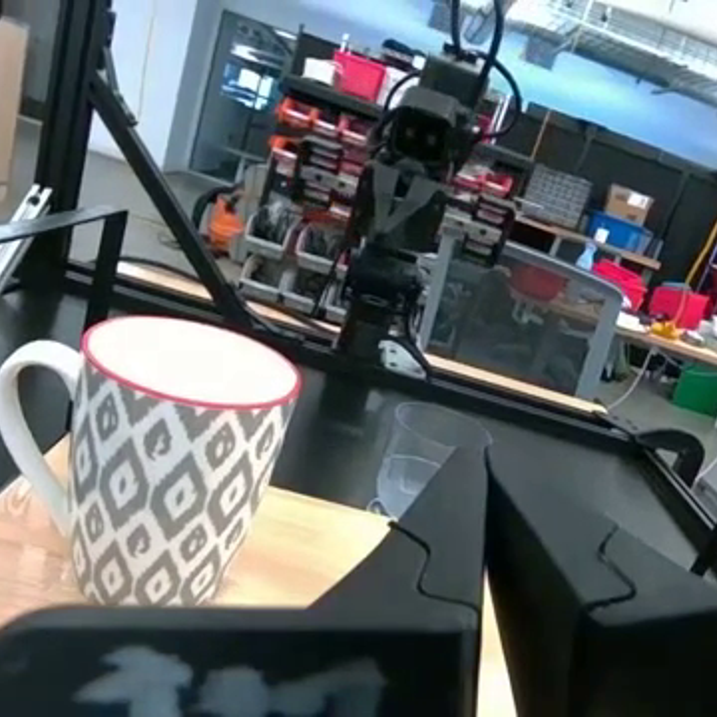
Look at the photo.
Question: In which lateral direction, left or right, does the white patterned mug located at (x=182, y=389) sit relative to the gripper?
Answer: Left.

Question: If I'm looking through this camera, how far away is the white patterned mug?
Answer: Roughly 226 millimeters.

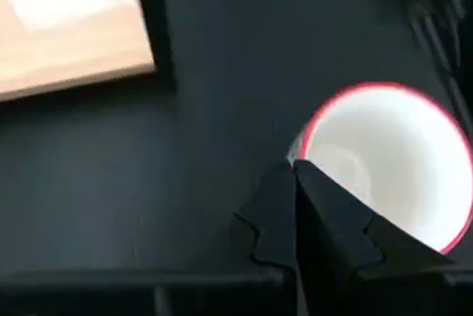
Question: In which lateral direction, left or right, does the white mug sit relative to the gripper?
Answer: Right.

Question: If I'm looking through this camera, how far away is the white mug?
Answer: Roughly 226 millimeters.

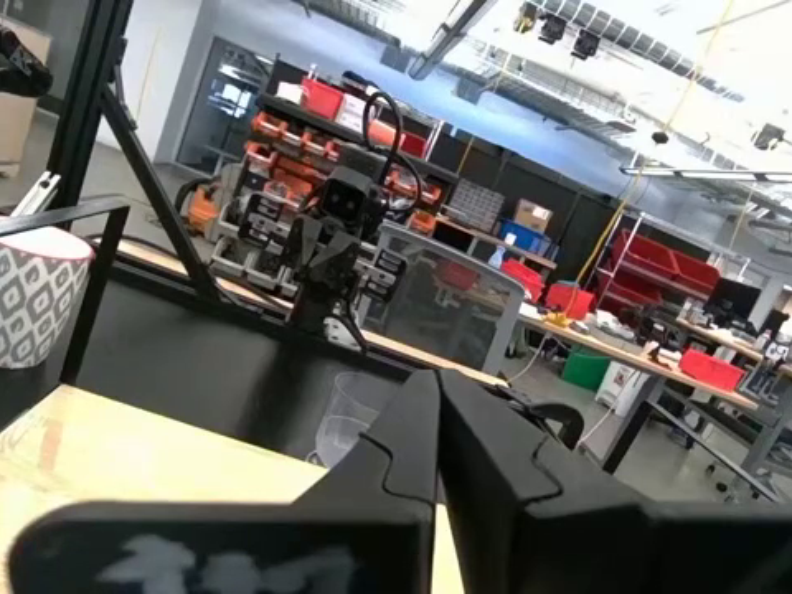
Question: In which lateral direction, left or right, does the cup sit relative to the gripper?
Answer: Left.

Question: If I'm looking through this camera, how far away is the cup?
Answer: Roughly 413 millimeters.

